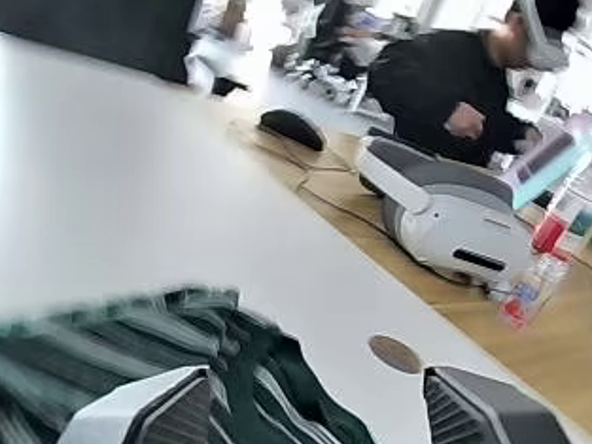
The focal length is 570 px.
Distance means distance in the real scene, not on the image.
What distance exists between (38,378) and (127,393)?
20.6cm

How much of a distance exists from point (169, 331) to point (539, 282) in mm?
425

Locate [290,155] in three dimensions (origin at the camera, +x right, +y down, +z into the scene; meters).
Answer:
(-0.007, -0.090, 0.858)

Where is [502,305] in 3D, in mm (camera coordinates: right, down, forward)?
(229, 91, 622)

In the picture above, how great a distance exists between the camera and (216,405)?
0.292 m

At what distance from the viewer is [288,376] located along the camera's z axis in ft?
1.100

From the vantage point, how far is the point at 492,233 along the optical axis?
2.061 feet

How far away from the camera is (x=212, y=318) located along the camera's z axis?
1.156ft

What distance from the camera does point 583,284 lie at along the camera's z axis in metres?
0.841

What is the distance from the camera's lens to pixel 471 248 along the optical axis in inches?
24.92

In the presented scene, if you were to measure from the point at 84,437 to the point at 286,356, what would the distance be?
28.9cm

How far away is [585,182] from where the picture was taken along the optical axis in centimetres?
76.0

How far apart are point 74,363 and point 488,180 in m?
0.506

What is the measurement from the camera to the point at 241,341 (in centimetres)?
34.7

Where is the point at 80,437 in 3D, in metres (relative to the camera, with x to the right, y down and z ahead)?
(-0.027, 0.027, 0.070)

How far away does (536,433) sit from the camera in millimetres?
64
